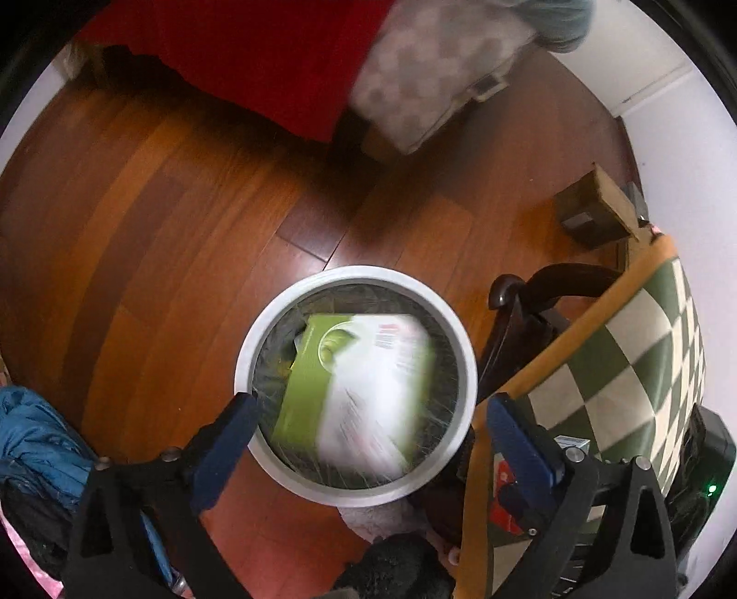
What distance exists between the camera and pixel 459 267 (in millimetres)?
586

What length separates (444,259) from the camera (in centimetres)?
57.8

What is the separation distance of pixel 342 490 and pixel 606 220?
36.09 inches

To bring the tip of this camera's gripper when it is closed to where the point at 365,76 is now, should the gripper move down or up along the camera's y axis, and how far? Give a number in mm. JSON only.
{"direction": "up", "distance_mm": 366}

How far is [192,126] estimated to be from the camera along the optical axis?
1.506 ft

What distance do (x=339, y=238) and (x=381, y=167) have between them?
20.2 cm

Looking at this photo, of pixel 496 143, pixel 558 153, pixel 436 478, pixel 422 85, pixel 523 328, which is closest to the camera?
pixel 422 85

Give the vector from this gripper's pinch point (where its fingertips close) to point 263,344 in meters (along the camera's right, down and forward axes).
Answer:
(-0.096, -0.007, 0.108)

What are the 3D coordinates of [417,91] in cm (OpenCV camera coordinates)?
(5.9, -28.8, 28.1)

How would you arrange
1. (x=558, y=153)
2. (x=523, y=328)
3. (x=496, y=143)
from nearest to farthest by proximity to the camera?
(x=523, y=328)
(x=496, y=143)
(x=558, y=153)

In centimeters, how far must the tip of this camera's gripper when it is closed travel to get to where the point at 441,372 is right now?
20.4

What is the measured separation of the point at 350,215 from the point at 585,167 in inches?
43.25

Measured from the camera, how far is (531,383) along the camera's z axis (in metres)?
0.36

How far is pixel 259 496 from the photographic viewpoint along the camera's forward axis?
0.43m

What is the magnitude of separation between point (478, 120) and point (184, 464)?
3.137 feet

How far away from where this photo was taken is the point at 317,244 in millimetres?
514

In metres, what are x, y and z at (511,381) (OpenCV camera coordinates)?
(0.214, 0.105, 0.386)

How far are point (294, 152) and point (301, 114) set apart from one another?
0.13 metres

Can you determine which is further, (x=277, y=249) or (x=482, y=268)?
(x=482, y=268)

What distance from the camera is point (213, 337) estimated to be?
0.45 m

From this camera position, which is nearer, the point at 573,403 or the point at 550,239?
the point at 573,403

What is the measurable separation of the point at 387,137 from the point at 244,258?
329 mm

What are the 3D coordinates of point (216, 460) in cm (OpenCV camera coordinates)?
(-5.2, 4.9, 7.5)

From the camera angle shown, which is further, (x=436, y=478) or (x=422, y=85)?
(x=436, y=478)

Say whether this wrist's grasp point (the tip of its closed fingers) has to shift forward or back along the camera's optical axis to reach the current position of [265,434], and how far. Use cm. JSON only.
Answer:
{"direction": "forward", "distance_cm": 10.2}

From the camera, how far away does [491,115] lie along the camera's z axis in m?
0.69

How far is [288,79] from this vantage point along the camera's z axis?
1.072 ft
